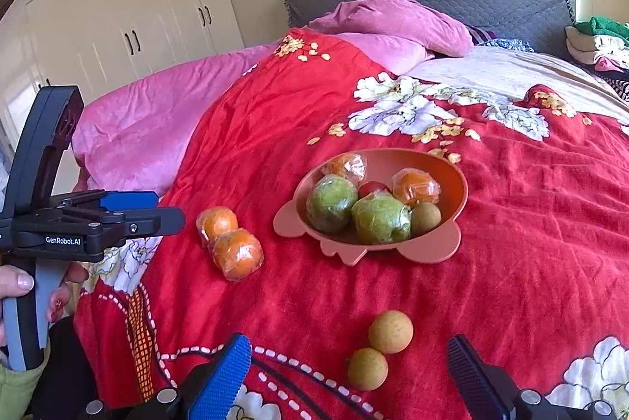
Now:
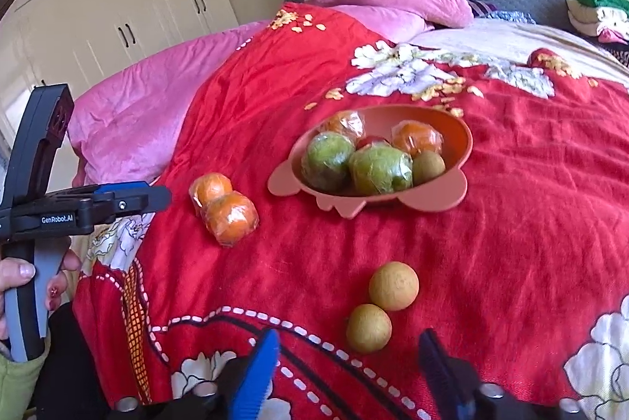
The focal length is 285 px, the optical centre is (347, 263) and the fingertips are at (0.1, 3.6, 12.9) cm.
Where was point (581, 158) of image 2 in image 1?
[569, 206]
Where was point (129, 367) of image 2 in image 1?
[135, 389]
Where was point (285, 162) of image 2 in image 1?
[290, 202]
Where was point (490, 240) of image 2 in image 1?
[478, 291]
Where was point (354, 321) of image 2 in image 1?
[355, 362]
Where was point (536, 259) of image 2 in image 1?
[519, 310]
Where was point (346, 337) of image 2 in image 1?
[347, 376]
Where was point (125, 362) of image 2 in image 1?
[130, 383]
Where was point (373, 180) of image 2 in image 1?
[374, 231]
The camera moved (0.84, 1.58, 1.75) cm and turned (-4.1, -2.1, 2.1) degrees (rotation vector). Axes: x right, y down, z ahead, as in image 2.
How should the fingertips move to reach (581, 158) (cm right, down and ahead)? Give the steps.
Same point in image 1: (569, 206)
Lens distortion: too large to triangulate
Depth by eye ≈ 16.4 cm
Right of the camera ≈ 19.4 cm
Down from the camera ≈ -8.7 cm
Offset = (right, down, depth) - fingertips = (19.4, -8.7, 16.4) - (0.1, 3.6, 12.9) = (19.3, -12.3, 3.5) cm
Would closing now pinch that exact spot? no
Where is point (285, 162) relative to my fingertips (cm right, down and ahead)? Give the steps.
Same point in image 1: (290, 202)
Lens distortion: too large to triangulate
Depth by eye ≈ 23.5 cm
Right of the camera ≈ -5.4 cm
Down from the camera ≈ -8.8 cm
Offset = (right, down, depth) - fingertips = (-5.4, -8.8, 23.5) - (0.1, 3.6, 12.9) = (-5.5, -12.4, 10.6) cm
Would closing now pinch that exact spot? no
